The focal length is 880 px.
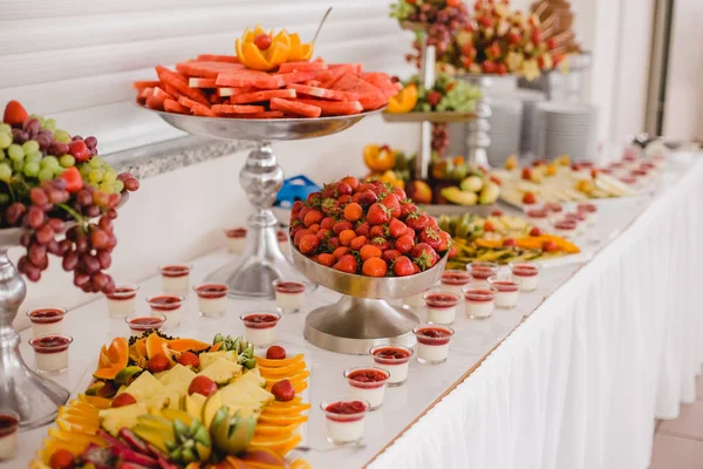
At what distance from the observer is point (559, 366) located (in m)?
1.85

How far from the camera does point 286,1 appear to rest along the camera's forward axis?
2398 millimetres

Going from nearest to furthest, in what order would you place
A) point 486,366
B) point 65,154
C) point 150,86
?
1. point 65,154
2. point 486,366
3. point 150,86

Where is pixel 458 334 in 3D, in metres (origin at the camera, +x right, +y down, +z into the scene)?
(0.21, 0.19, 1.72)

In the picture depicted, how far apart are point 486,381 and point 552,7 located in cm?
238

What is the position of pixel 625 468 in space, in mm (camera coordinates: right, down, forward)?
(711, 608, 2299)

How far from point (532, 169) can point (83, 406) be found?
2155 millimetres

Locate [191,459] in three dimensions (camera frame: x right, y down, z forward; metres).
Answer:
(-0.19, 0.27, 1.07)

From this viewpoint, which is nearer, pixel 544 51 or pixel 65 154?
pixel 65 154

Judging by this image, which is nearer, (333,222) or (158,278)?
(333,222)

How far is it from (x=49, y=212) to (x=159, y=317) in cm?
51

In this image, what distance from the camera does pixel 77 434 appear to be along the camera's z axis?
115 cm

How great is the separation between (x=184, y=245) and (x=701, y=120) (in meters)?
4.87

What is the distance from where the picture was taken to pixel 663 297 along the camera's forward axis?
8.67 ft

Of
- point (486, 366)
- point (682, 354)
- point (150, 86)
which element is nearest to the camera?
point (486, 366)

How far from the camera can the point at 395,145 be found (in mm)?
3375

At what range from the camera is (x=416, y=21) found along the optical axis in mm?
2602

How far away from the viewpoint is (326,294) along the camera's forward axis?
1962 mm

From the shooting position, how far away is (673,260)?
2783 millimetres

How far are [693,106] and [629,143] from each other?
2.78 meters

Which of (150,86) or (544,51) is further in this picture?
(544,51)

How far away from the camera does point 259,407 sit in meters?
1.22

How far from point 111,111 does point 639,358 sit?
1.47 metres
